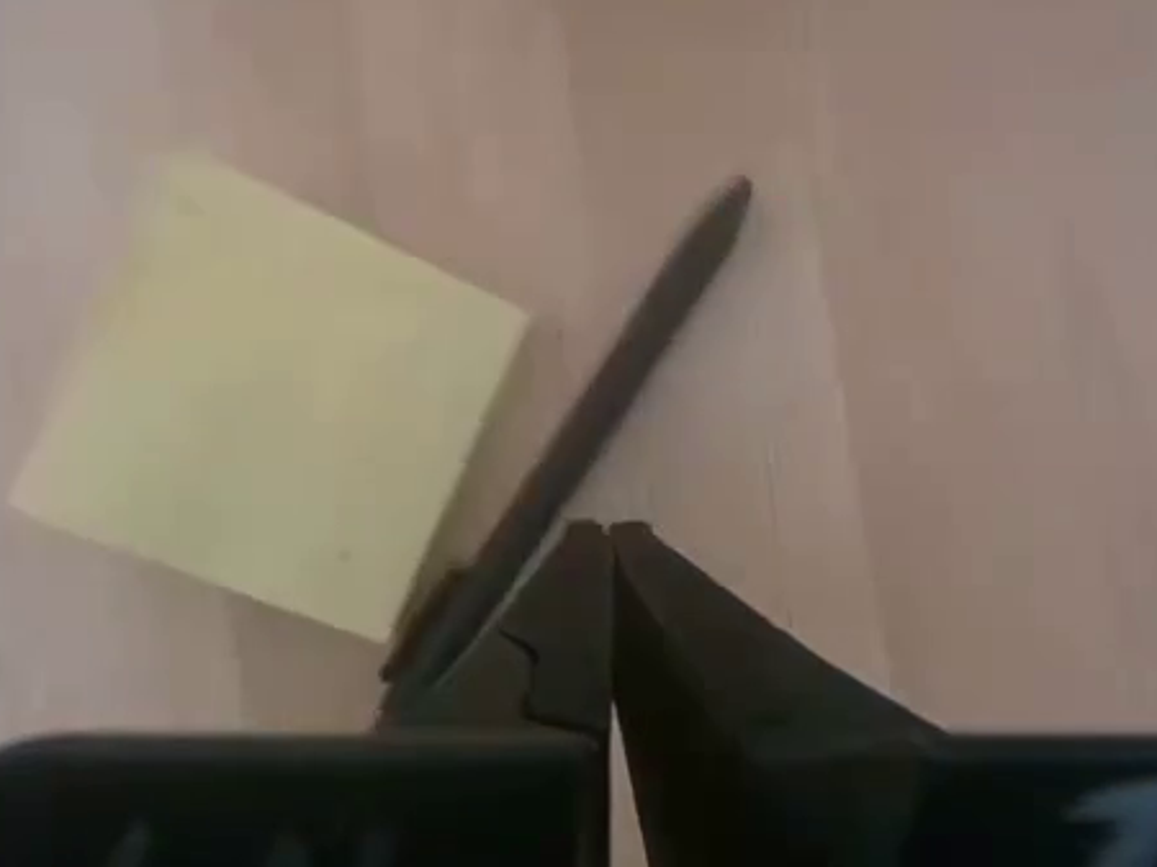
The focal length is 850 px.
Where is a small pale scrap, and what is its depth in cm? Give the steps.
Pixel: (291, 364)
Endpoints: (93, 325), (454, 487)
Apparent size = sqrt((454 - 93)^2 + (487 - 325)^2) = 396 px
Real size: about 7.5 cm
Distance from the camera = focal length * real size / apparent size = 850 * 7.5 / 396 = 16.1 cm
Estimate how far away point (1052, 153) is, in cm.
17.0
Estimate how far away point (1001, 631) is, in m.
0.167
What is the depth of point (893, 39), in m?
0.176
